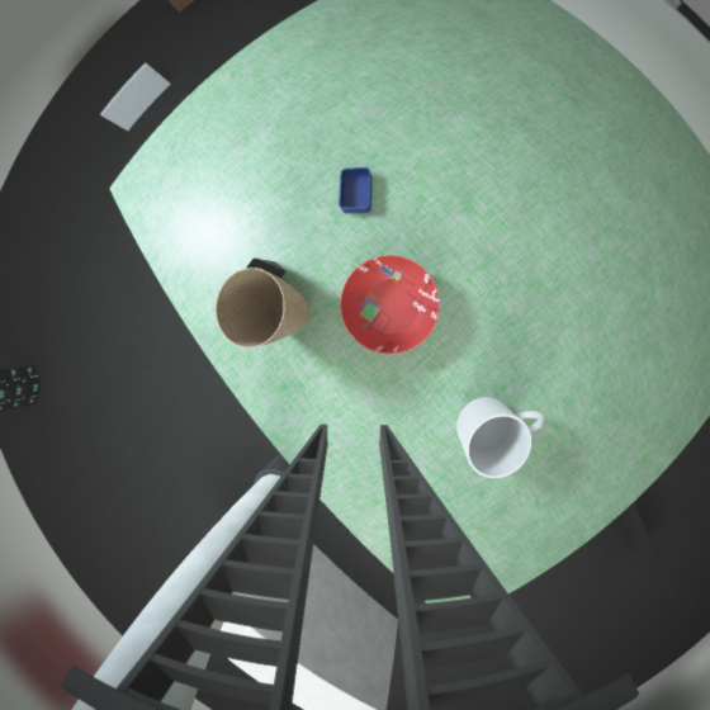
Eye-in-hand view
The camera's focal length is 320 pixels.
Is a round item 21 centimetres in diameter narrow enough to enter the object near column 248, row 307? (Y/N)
N.
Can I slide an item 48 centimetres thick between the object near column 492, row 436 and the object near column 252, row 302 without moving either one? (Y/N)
N.
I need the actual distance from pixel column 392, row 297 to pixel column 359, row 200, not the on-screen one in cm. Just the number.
17
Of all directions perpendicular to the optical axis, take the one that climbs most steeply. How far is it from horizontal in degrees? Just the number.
11
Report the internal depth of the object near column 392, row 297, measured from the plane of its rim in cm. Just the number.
4
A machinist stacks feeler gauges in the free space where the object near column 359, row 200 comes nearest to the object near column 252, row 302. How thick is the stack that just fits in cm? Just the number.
15
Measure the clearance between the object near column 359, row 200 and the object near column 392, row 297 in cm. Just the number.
9
